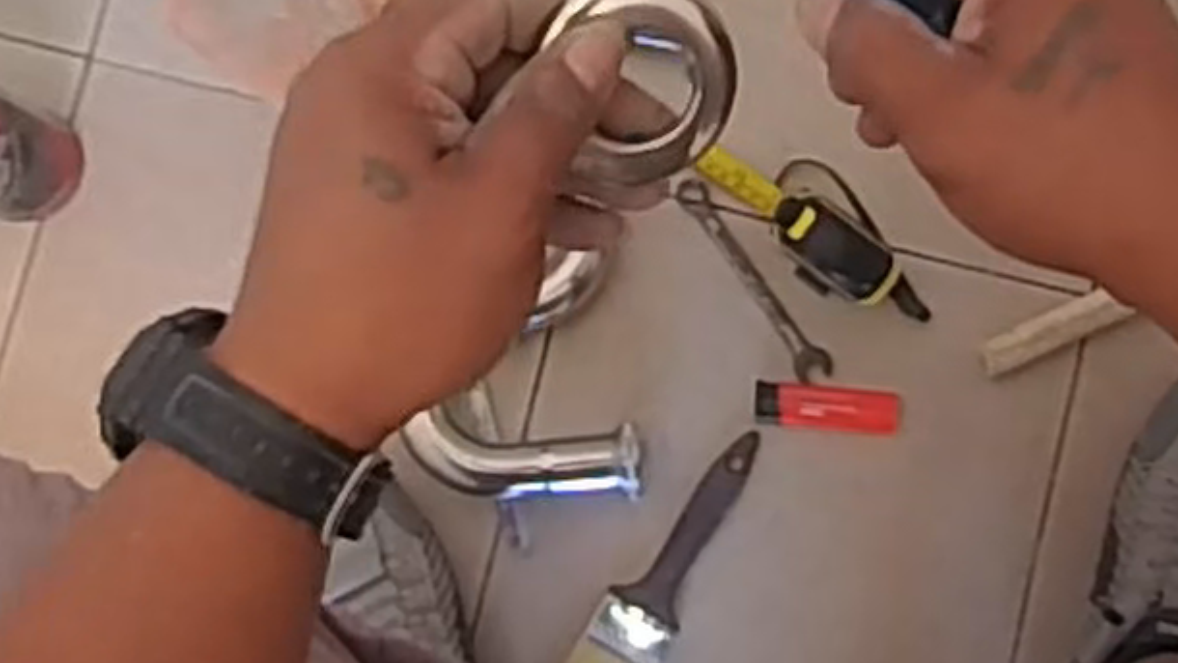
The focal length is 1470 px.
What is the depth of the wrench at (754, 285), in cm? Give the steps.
Edges: (681, 190), (822, 380)
Actual size parallel to the image plane ≈ 13.8 cm
Size in pixels = √((822 - 681)² + (380 - 190)²) = 237 px
Distance from the camera = focal length × actual size / size in pixels = 1470 × 13.8 / 237 = 85.6 cm
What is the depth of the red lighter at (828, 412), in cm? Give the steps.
Edges: (755, 401), (901, 415)
Actual size parallel to the image plane ≈ 8.4 cm
Size in pixels = √((901 - 755)² + (415 - 401)²) = 147 px
Distance from the camera = focal length × actual size / size in pixels = 1470 × 8.4 / 147 = 84.0 cm
